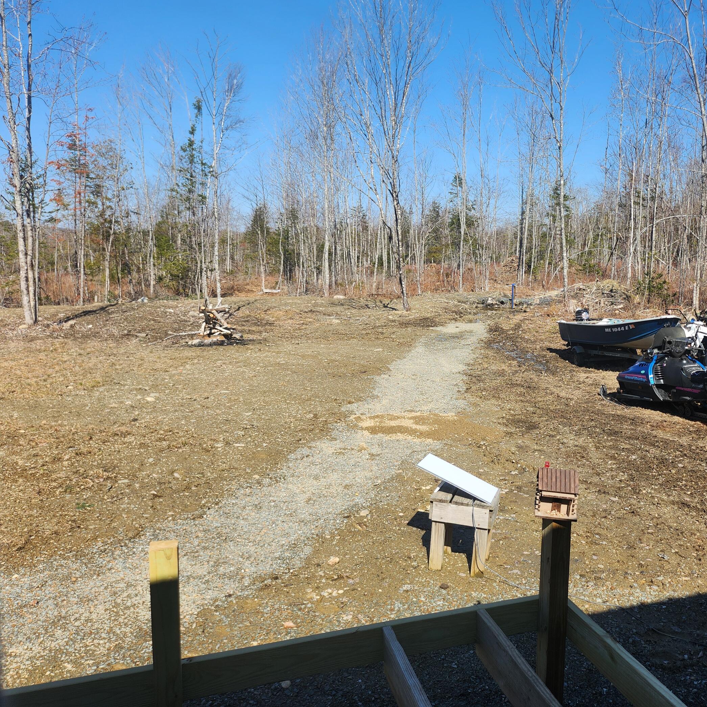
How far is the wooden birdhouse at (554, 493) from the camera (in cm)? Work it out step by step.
Edges: (555, 468), (555, 519)
Actual size ≈ 22.2 cm
Apparent size = 519 − 468 = 51 px
Focal length ≈ 700 px
Depth = focal length × actual size / apparent size = 700 × 22.2 / 51 = 304.7 cm
